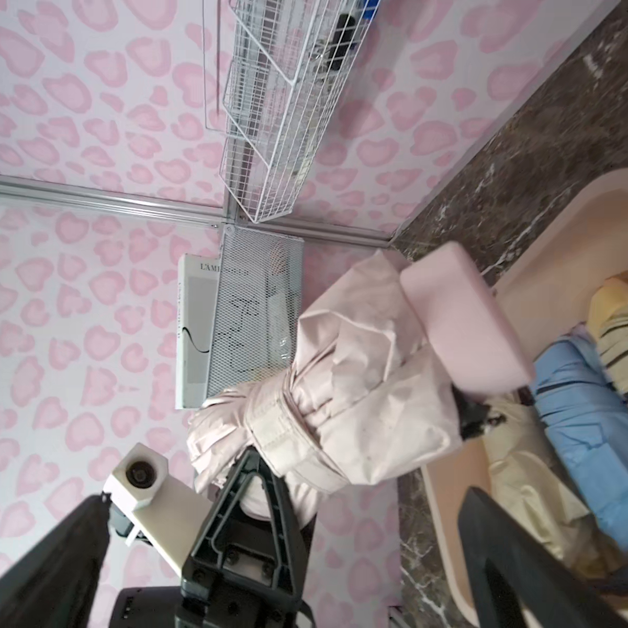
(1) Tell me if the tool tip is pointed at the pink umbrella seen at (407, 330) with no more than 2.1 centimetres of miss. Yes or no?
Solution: No.
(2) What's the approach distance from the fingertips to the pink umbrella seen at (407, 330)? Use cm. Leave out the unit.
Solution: 3.6
